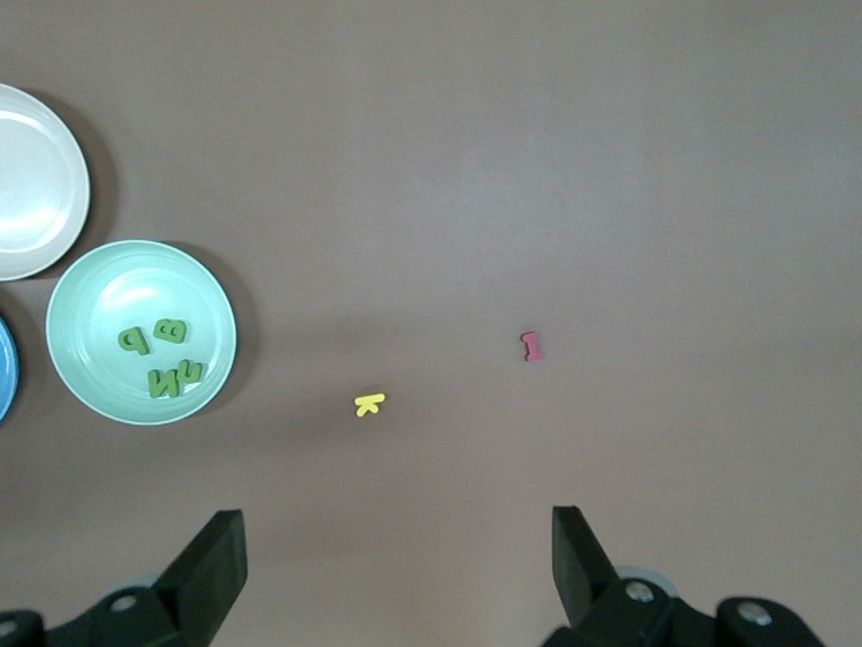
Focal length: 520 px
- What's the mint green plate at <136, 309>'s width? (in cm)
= 19.5
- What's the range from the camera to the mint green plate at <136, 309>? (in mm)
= 563
